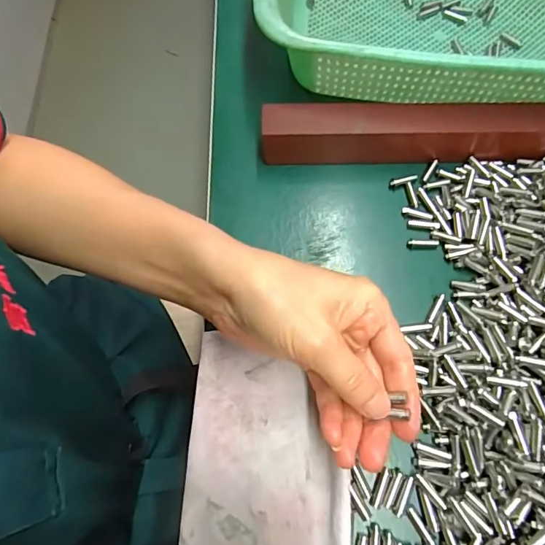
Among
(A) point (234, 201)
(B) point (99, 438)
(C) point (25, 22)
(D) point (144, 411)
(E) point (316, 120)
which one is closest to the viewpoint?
(B) point (99, 438)

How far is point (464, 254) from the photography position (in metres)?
0.283

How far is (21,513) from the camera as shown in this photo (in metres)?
0.176

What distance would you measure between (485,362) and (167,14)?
175.9 centimetres

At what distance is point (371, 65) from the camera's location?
0.278 metres

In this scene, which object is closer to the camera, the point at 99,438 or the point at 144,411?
the point at 99,438

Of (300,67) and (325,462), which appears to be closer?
(325,462)

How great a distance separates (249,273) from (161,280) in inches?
2.38

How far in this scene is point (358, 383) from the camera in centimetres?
21.0

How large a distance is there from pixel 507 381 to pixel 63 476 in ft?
0.746

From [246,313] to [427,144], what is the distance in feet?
0.607

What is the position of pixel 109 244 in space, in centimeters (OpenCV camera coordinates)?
(-9.2, -1.7, 26.0)

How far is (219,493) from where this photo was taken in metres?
0.252

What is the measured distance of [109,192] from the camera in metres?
0.263

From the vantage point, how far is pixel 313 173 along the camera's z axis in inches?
12.68

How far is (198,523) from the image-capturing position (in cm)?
25.0

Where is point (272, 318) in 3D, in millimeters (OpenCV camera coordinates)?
(1, 21, 209)

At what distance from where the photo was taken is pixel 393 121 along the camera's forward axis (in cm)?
28.7

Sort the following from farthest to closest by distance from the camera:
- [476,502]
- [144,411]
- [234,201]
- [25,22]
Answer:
[25,22] → [144,411] → [234,201] → [476,502]

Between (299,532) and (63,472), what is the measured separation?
0.400ft

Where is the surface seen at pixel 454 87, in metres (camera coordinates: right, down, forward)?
(0.130, -0.131, 0.288)

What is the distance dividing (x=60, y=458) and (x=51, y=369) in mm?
39

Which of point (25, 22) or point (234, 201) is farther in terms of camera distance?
point (25, 22)
